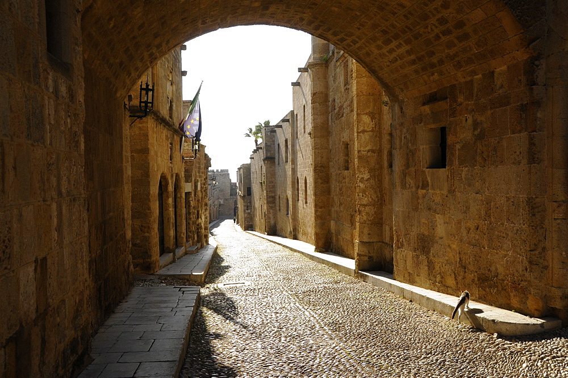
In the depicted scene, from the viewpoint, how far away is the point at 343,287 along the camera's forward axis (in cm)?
970

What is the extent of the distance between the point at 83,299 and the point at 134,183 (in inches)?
261

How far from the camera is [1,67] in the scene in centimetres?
260

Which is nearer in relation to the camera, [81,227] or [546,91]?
[81,227]

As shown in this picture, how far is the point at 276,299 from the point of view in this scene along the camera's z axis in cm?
850

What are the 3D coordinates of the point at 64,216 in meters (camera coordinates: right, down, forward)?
(-1.71, 0.21, 3.58)

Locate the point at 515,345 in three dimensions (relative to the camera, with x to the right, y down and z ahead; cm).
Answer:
(272, 184, 540)

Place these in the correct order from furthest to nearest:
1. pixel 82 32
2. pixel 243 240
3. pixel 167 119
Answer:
pixel 243 240 > pixel 167 119 > pixel 82 32

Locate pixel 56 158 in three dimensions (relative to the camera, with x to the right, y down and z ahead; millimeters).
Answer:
(-1697, -225, 3424)

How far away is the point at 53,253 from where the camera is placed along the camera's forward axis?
3361 millimetres

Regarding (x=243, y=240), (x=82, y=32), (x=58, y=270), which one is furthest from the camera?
(x=243, y=240)

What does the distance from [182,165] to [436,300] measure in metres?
11.0

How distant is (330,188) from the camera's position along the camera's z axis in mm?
15305

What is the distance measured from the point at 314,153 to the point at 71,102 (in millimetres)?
12029

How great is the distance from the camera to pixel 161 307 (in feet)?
22.5

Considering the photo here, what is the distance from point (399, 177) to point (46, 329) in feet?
23.3

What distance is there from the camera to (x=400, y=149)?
8.91 metres

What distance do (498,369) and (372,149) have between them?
662 cm

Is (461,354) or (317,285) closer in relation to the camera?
(461,354)

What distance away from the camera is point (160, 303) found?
7.08 meters

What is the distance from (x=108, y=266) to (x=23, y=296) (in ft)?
12.4

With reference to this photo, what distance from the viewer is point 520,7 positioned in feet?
18.3

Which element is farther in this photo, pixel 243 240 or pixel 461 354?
pixel 243 240
